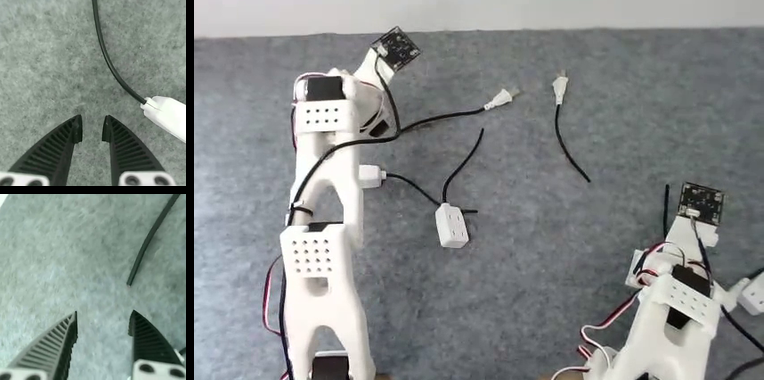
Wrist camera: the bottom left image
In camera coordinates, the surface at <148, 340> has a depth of 95 mm.
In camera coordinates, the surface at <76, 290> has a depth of 192 mm.
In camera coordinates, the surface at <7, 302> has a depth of 228 mm.
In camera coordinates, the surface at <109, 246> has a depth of 176 mm.
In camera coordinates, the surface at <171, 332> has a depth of 158 mm.
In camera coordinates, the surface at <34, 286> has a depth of 212 mm.
